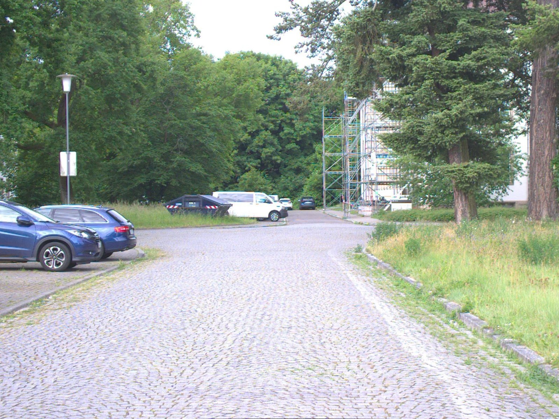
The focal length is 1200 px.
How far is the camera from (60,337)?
538 inches

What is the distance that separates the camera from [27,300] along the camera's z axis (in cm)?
1939

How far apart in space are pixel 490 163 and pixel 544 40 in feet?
28.0

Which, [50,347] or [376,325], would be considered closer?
[50,347]

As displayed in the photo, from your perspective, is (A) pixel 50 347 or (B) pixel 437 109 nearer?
(A) pixel 50 347

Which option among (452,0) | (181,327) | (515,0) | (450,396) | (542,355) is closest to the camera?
(450,396)

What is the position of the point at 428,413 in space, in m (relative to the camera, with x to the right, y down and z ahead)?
(1.06, 1.44, 8.49)

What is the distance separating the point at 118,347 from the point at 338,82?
29574mm

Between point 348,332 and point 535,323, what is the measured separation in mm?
2124

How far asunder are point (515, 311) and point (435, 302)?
3.92m

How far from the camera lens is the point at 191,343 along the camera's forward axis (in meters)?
12.7

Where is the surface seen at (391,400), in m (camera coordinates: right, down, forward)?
(0.85, 1.44, 9.11)

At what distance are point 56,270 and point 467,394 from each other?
17.9 m

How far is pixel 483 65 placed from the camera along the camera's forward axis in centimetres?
3708

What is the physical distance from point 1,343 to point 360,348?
4146 millimetres

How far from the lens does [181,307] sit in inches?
664

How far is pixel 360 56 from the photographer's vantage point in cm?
3807

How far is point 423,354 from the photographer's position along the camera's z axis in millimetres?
11936

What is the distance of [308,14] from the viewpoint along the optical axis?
42825 millimetres

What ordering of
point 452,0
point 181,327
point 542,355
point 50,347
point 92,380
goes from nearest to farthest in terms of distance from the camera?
point 92,380
point 542,355
point 50,347
point 181,327
point 452,0

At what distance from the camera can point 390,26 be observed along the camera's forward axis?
130 ft

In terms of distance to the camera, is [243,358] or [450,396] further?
[243,358]

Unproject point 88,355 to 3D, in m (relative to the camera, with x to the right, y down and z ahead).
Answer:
(-1.90, 1.45, 11.97)
